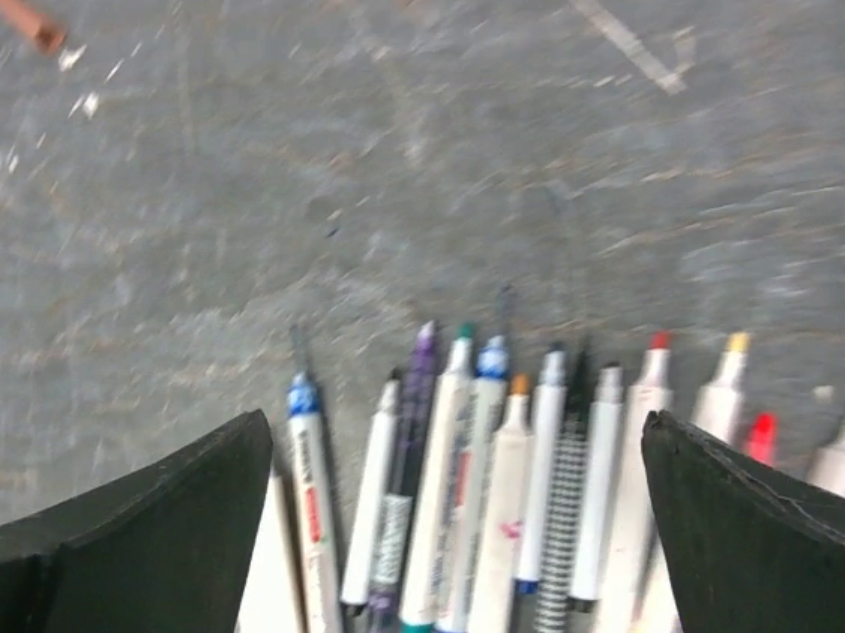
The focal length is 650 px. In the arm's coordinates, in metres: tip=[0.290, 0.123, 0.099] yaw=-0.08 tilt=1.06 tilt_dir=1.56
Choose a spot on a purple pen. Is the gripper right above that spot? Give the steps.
Purple pen: at (420, 378)
Where the gripper would land: (487, 436)
Gap right in the image: about -0.024 m
Gap up in the image: about 0.021 m
Image right, in the arm's axes = (cos(yaw), sin(yaw)) = (cos(-0.08), sin(-0.08)) = (0.997, -0.080)
Image up, in the arm's axes = (-sin(yaw), cos(yaw)) = (0.080, 0.997)
Move = gap right * image right + gap up * image up = -0.024 * (0.997, -0.080) + 0.021 * (0.080, 0.997) = (-0.022, 0.023) m
New position = tip + move = (0.290, 0.123) + (-0.022, 0.023) = (0.268, 0.146) m
Length of the move = sqrt((-0.022)^2 + 0.023^2) = 0.032 m
Lined up (within 0.02 m)? 0.032 >= 0.02, so no
